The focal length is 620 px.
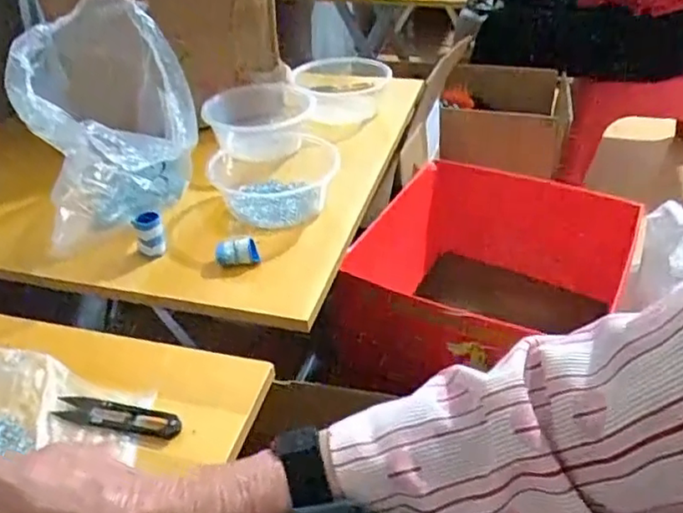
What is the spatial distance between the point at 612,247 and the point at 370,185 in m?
0.440

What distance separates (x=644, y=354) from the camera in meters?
0.259

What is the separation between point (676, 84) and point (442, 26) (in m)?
1.159

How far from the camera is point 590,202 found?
1020 millimetres

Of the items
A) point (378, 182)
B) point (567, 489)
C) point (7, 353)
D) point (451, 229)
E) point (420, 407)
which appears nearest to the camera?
point (567, 489)

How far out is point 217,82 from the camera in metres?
0.867

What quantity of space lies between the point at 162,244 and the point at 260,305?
14.83 inches

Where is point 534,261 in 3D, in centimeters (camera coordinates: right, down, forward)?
(36.0, 0.9, 116.1)

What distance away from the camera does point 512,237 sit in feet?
3.687

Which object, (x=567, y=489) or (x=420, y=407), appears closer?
(x=567, y=489)

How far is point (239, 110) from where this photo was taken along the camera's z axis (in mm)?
819

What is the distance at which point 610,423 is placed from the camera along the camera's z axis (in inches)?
10.52

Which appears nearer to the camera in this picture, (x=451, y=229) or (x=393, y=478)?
(x=393, y=478)

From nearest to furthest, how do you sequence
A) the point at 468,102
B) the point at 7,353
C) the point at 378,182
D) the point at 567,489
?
the point at 567,489 → the point at 7,353 → the point at 378,182 → the point at 468,102

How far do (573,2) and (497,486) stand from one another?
190.7 cm

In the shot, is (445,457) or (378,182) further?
(378,182)

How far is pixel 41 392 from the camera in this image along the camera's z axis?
485 millimetres

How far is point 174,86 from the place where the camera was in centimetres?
62.4

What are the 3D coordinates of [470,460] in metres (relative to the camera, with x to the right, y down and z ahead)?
(0.062, 0.098, 0.299)

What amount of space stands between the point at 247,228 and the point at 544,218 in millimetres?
604

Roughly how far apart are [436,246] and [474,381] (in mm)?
796

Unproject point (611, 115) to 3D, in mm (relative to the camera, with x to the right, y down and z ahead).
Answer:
(665, -346, 1536)

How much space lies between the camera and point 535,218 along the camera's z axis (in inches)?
42.45
